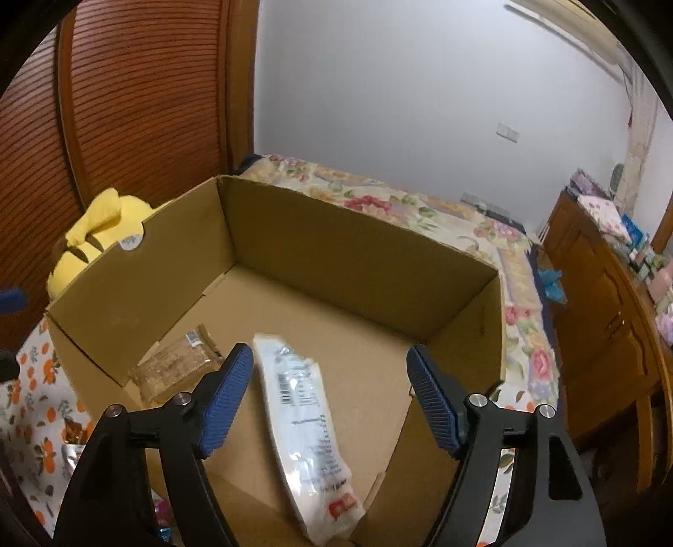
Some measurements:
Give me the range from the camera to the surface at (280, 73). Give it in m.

1.492 m

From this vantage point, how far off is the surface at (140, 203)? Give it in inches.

21.6 in

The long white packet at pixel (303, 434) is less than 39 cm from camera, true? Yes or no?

Yes

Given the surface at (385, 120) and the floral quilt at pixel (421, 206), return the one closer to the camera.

The floral quilt at pixel (421, 206)

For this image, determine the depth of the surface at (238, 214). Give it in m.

0.274 m

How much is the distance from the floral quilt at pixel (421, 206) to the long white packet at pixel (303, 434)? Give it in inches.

42.2 in

